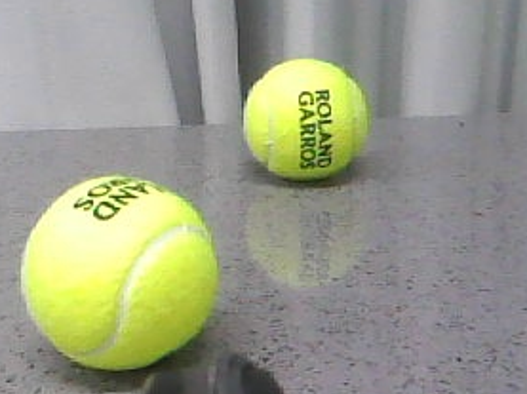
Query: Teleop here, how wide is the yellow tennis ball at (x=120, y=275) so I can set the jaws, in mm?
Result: Approximately 67 millimeters.
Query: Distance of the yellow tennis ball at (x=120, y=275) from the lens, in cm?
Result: Approximately 30 centimeters.
